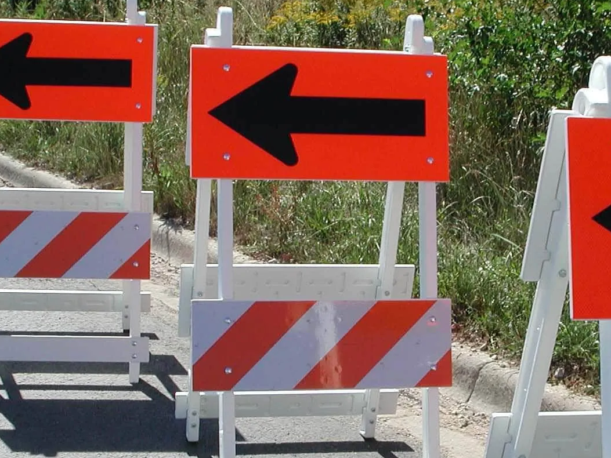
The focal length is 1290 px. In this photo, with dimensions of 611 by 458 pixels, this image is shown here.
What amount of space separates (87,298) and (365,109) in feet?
8.80

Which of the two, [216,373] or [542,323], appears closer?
[542,323]

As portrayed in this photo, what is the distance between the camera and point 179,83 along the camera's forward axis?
11.9 m

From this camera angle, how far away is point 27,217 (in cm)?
648

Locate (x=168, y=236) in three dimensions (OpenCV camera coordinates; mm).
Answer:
(-946, 56, 9014)

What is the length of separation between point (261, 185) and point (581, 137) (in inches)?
248

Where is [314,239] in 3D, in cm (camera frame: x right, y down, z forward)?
(6, 7, 815)

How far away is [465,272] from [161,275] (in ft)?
8.27

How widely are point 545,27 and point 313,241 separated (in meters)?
1.95

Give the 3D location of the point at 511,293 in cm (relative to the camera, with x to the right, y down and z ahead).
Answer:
(104, 32, 651)

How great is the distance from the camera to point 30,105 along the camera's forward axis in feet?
21.9

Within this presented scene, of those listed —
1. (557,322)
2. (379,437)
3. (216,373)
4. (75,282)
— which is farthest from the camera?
(75,282)

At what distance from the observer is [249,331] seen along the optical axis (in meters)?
4.69

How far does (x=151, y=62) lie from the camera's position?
6.70m

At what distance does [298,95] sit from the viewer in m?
4.89

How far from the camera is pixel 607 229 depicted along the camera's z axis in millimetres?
2993

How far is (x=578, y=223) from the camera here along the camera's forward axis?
2967mm

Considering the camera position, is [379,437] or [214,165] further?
[379,437]

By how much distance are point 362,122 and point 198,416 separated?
1552 mm

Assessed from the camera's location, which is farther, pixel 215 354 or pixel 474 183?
pixel 474 183

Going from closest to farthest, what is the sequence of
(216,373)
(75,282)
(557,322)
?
(557,322)
(216,373)
(75,282)

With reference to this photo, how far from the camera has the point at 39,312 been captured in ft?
25.0

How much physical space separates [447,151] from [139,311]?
2295mm
